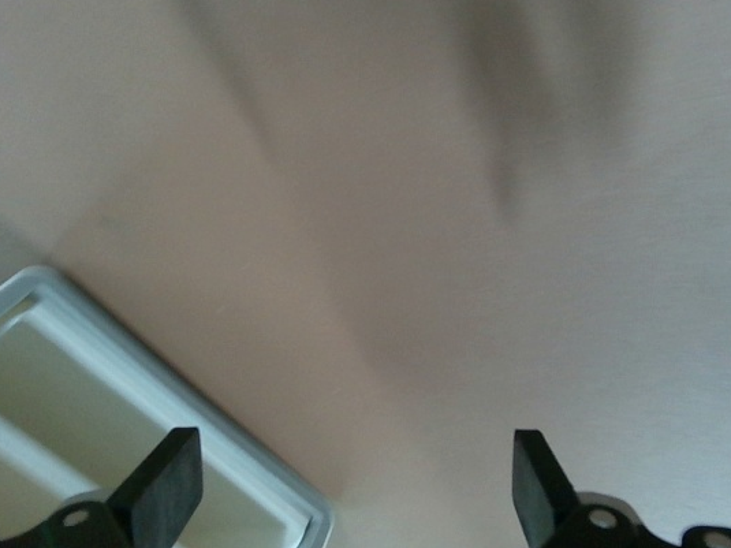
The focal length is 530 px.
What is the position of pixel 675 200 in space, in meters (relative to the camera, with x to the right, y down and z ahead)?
(0.102, -0.024, 0.168)

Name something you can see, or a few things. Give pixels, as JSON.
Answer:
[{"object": "cabinet", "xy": [79, 396]}]

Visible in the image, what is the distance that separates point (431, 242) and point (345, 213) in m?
0.039

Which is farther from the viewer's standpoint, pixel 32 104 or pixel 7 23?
pixel 32 104

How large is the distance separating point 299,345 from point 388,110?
156mm

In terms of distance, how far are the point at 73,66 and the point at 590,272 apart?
23.4 cm

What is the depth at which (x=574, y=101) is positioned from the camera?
0.162m

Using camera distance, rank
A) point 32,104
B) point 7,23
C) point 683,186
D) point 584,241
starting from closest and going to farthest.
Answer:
1. point 683,186
2. point 584,241
3. point 7,23
4. point 32,104

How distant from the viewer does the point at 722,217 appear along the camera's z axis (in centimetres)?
16.6

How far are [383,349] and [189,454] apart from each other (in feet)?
0.457

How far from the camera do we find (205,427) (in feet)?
1.254

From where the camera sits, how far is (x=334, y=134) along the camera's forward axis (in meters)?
0.203

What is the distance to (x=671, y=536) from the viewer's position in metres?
0.282

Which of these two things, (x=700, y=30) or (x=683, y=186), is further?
(x=683, y=186)

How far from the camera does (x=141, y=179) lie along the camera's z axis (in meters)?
0.263

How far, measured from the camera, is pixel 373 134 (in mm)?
197

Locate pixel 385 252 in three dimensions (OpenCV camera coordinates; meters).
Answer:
(0.009, -0.010, 0.232)

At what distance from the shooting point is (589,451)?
26.4 cm
